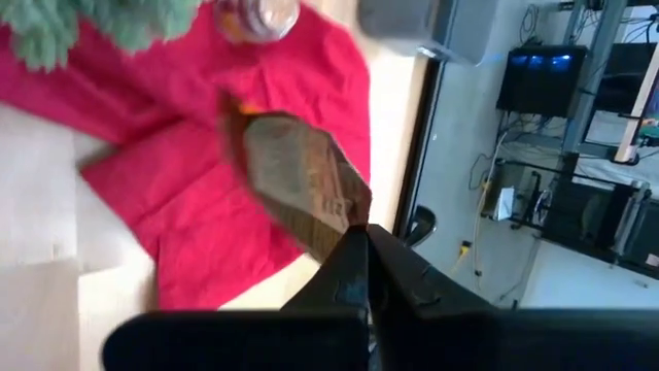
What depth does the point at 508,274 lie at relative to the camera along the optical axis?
414.6cm

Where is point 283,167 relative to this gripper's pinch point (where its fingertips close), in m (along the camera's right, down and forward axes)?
(-0.027, -0.026, 0.012)

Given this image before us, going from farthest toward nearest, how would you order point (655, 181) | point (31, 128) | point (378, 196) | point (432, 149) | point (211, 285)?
point (655, 181), point (432, 149), point (378, 196), point (211, 285), point (31, 128)

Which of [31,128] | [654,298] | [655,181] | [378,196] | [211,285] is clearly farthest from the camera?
[654,298]

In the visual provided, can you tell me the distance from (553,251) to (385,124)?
429.3 centimetres

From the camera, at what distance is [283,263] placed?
1.123 feet

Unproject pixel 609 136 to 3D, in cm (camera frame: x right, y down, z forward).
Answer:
(212.4, -37.9, 248.6)

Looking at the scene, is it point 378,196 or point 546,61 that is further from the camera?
point 546,61

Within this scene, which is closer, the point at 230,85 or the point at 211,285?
the point at 230,85

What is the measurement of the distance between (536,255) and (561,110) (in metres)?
2.335

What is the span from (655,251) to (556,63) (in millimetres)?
1536

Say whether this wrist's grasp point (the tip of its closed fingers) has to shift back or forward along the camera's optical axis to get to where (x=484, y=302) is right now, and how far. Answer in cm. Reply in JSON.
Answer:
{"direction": "back", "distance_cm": 4.9}

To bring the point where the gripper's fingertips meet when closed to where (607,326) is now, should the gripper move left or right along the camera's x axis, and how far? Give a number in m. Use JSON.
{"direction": "right", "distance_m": 0.018}

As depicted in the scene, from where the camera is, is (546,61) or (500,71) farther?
(500,71)

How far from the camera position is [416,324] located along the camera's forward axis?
5.7 cm

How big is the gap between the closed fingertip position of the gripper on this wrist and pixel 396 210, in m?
0.401

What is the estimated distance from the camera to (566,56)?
2.216 metres

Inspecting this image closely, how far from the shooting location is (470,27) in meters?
0.391

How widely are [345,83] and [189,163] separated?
15.0 centimetres

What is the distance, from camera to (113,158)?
219 millimetres

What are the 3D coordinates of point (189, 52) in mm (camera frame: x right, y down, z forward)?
(-96, -94, 231)

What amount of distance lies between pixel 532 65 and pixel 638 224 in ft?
4.628

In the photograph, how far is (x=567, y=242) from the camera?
3.203 meters

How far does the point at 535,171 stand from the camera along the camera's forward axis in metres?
3.366

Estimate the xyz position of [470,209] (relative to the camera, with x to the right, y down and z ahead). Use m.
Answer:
(1.216, 0.197, 2.842)

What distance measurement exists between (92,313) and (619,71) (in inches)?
139.57

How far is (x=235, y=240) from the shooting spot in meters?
0.306
